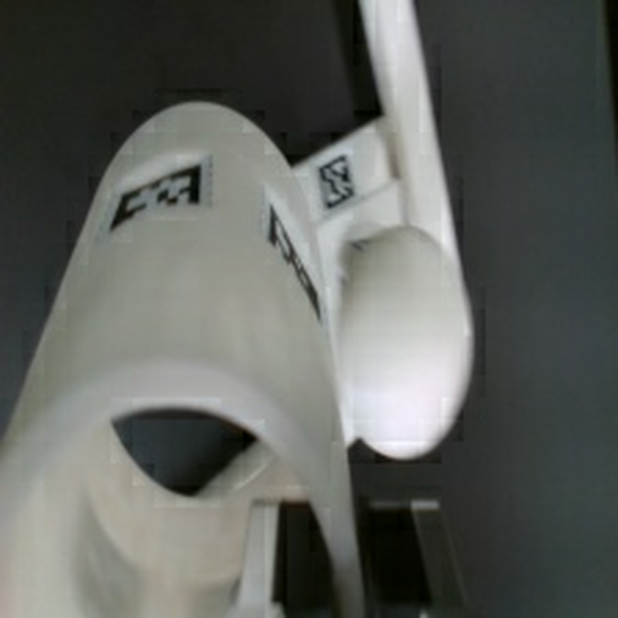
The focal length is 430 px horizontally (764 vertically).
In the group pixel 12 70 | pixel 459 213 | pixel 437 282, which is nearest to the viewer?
pixel 437 282

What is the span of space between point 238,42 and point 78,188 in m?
0.117

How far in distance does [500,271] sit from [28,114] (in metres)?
0.336

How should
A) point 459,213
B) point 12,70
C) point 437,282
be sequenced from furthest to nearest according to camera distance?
point 459,213 → point 12,70 → point 437,282

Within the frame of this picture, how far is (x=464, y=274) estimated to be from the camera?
338 mm

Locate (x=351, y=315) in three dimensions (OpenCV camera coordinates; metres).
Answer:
(0.017, 0.003, 0.194)

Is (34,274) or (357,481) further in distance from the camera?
(357,481)

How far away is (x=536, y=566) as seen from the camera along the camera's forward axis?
393 mm

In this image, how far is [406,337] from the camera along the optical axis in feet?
0.601

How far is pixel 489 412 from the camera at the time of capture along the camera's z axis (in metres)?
0.360

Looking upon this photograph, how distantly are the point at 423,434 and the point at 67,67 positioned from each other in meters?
0.246

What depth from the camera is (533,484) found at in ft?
1.243

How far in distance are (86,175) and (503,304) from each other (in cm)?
30.8

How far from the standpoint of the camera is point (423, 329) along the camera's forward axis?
18.4 centimetres

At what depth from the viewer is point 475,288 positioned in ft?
1.119

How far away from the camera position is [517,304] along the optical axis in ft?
1.147

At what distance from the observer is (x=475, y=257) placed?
0.337m

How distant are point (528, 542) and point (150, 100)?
1.207 feet

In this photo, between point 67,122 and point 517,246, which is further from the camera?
point 517,246

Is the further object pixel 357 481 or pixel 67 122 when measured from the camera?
pixel 357 481

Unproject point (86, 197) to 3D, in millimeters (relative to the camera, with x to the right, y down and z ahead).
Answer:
(-147, -39, 285)

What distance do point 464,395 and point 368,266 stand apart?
0.196 m

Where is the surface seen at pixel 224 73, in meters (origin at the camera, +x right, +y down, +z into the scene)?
(-0.058, -0.086, 0.288)
